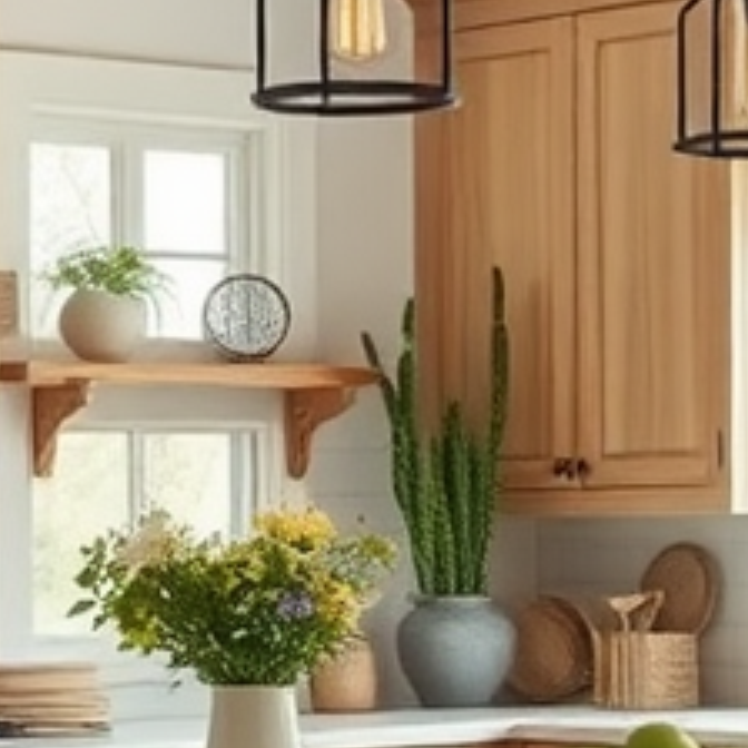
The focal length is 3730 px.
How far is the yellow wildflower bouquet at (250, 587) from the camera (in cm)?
413.7
